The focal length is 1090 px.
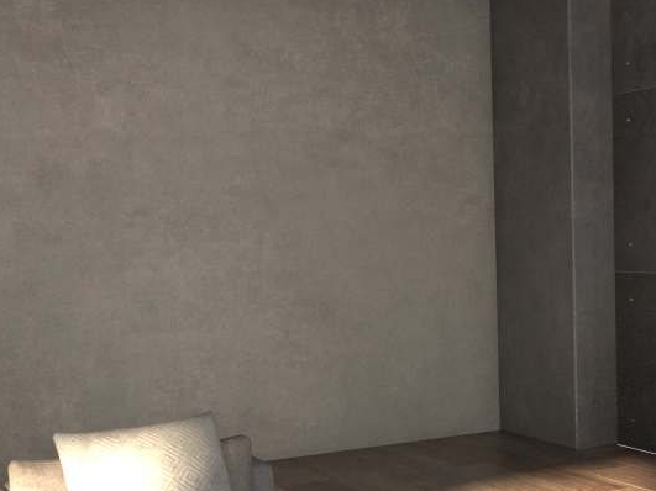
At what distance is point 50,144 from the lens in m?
5.70

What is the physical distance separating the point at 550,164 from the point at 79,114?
2710mm

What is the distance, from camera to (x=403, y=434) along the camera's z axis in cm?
668

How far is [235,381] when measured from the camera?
618 cm

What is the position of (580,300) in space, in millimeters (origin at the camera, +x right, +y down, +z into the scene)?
(1438, 319, 6339)

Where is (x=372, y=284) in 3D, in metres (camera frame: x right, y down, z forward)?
(0.26, 0.24, 6.58)

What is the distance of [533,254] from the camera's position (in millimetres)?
6642

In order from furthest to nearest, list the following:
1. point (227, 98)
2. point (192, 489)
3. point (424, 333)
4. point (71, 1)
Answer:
point (424, 333) > point (227, 98) > point (71, 1) > point (192, 489)

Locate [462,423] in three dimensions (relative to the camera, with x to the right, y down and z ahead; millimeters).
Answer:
(844, 1124, 6878)

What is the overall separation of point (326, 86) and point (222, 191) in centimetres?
90

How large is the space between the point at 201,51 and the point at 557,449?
10.0ft

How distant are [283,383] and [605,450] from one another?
6.19 feet

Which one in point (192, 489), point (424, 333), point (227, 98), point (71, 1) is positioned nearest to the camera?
point (192, 489)

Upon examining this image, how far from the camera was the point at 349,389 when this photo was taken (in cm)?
651

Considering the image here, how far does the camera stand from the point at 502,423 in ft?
22.9

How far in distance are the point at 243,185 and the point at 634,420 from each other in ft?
8.56

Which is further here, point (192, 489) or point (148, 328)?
point (148, 328)

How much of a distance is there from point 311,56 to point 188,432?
3.47 m

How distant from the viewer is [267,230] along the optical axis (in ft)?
20.6

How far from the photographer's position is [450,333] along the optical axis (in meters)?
6.83

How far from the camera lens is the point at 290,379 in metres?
6.34

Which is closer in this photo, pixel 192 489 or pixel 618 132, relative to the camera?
pixel 192 489

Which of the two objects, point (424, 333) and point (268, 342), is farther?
point (424, 333)
